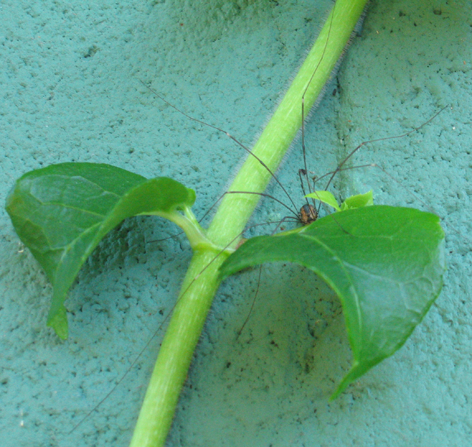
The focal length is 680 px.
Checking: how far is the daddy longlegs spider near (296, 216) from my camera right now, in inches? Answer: 7.1 in
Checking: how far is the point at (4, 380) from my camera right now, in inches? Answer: 6.4 in
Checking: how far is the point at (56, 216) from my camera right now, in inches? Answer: 5.9 in
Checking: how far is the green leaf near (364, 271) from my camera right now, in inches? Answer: 5.2 in
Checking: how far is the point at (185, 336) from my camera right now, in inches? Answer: 6.2 in
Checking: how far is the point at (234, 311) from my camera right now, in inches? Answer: 6.6 in
